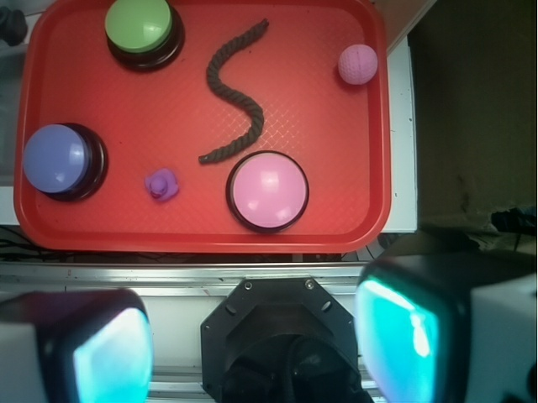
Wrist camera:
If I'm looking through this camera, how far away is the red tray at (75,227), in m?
It's roughly 0.291 meters from the lens.
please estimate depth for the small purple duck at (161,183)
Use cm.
About 27.9 centimeters.
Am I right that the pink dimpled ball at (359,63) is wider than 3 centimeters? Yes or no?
Yes.
